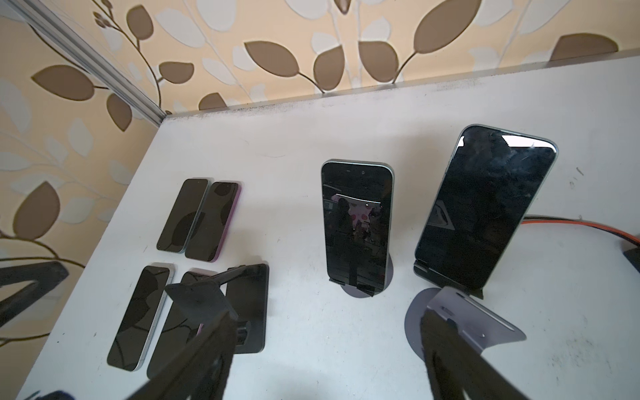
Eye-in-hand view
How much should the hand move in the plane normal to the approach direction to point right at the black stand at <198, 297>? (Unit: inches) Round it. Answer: 6in left, 5in down
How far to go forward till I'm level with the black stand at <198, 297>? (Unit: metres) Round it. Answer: 0.12m
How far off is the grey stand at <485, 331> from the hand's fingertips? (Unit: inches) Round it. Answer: 7in
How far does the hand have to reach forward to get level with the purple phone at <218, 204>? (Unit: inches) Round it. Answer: 13in
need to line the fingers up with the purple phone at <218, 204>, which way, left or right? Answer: Left
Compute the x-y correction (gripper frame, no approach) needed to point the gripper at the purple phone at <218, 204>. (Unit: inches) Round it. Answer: 8in left, 5in down
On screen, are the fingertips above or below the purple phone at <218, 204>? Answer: Below
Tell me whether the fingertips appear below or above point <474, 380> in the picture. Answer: Above
